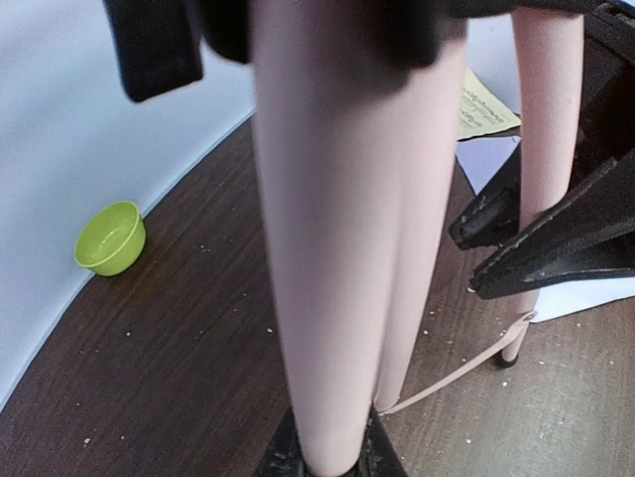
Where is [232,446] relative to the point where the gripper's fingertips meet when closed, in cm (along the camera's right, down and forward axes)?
(-8.5, 12.4, 16.2)

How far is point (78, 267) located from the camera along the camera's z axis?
406 mm

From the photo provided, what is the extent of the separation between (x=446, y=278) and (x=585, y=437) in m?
0.21

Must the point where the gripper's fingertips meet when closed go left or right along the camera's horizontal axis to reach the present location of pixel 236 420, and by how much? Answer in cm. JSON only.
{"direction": "left", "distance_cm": 8.3}

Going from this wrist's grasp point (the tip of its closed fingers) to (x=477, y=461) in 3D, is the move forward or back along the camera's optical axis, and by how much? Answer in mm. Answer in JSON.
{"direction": "forward", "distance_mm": 125}

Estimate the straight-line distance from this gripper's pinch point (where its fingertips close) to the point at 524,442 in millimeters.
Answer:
238

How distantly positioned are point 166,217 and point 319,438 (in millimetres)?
461

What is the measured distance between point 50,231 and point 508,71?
79.8 centimetres

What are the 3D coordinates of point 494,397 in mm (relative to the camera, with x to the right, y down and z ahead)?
(148, 131, 248)

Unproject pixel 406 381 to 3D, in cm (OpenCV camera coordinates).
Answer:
(7.0, 11.7, 27.3)

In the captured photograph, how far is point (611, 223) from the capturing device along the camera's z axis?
0.204 ft

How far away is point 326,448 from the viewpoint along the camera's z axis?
6.6cm

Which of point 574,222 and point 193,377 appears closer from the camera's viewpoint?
point 574,222

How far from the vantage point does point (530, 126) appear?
0.06 meters

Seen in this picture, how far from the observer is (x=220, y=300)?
0.35 metres

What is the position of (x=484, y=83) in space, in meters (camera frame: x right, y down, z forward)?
(0.309, -0.320, 0.549)

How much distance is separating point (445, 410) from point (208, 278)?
28.7cm

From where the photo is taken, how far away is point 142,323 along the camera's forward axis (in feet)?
1.14

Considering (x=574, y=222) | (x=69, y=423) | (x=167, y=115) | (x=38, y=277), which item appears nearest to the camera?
(x=574, y=222)

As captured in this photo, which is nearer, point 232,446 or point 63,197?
point 232,446

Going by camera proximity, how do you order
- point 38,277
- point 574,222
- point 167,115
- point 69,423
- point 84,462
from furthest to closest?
point 167,115
point 38,277
point 69,423
point 84,462
point 574,222

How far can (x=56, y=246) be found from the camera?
366mm

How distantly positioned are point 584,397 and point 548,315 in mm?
92

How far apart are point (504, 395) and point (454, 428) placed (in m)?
0.06

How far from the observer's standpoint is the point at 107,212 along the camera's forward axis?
16.24 inches

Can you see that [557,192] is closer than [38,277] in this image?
Yes

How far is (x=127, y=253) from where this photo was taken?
0.37 m
